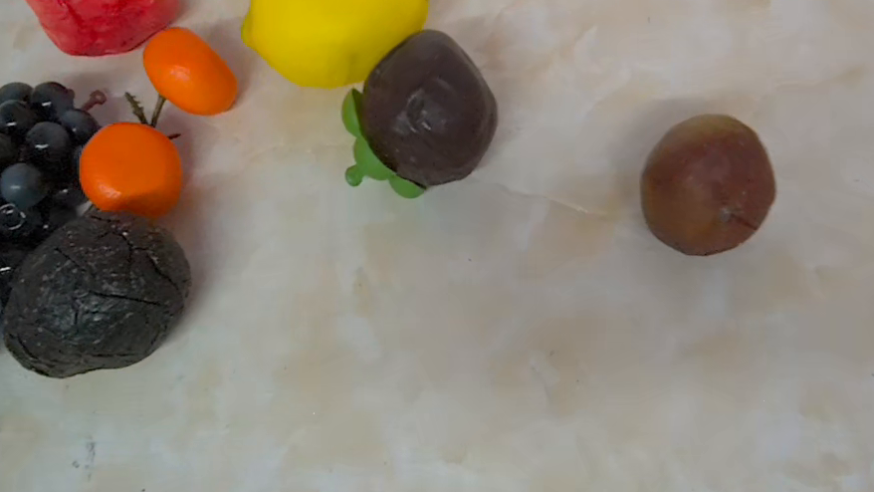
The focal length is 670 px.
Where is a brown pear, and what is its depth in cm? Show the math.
Pixel: (708, 183)
Edges: (640, 185), (775, 185)
Size in pixels = 775 − 640 = 135 px
Physical size ≈ 5.0 cm
Distance = focal length × physical size ÷ size in pixels = 670 × 5.0 ÷ 135 = 24.8 cm
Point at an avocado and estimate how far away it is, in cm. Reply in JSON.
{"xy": [97, 293], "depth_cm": 25.8}
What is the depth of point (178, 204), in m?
0.329
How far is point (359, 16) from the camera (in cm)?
29.4
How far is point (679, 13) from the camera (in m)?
0.328
